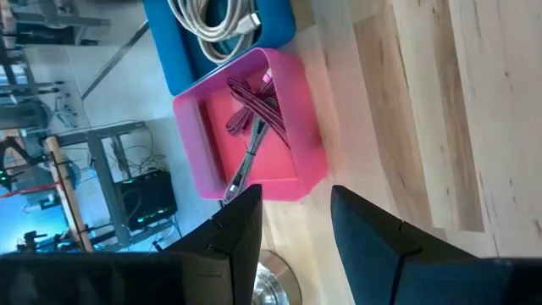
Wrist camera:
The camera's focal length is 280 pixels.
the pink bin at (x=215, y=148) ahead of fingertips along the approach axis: 40 cm
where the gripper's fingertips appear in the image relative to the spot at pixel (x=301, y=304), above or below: above
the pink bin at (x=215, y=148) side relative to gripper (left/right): left
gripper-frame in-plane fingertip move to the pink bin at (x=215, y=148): left: 12 cm / down: 11 cm
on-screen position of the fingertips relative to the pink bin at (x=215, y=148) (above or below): below
